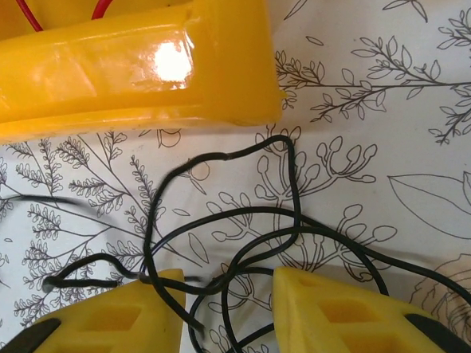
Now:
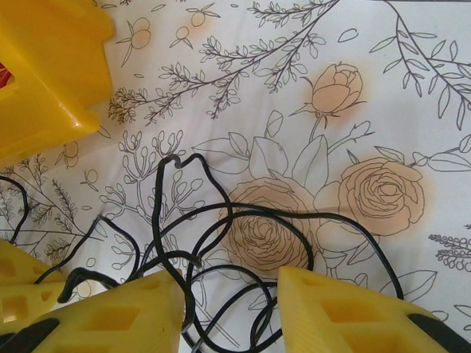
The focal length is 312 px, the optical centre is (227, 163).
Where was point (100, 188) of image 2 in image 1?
[211, 191]
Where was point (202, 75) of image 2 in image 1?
[436, 69]
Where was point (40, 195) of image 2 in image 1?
[108, 173]
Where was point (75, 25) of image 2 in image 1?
out of view
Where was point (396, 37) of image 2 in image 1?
out of view
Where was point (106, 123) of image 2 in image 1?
hidden
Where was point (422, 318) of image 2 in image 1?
on the gripper
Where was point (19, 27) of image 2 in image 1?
out of view
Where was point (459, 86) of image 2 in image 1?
out of view
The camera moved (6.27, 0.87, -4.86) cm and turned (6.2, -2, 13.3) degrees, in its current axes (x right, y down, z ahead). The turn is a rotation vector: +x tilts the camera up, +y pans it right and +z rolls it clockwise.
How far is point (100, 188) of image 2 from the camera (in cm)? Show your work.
In image 1: (211, 191)
Lens distortion: small
Without the rotation = (211, 191) rotated by (-6.2, 2, -13.3) degrees = (233, 227)
Parallax in x = 233 - 100 = 133 px
Pixels from centre = 233 - 227 = 6 px
Depth = (focal length * move right - pixels from centre * move ahead) / parallax = (312 * 6.27 - 6 * (-4.86)) / 133 = (1956.24 - (-29.16)) / 133 = 1985.4 / 133 = 14.9 cm
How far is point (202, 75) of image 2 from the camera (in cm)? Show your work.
In image 1: (436, 69)
Lens distortion: small
Without the rotation = (436, 69) rotated by (-6.2, 2, -13.3) degrees = (421, 57)
Parallax in x = 421 - 202 = 219 px
Pixels from centre = 421 - 227 = 194 px
Depth = (focal length * move right - pixels from centre * move ahead) / parallax = (312 * 6.27 - 194 * (-4.86)) / 219 = (1956.24 - (-942.84)) / 219 = 2899.08 / 219 = 13.2 cm
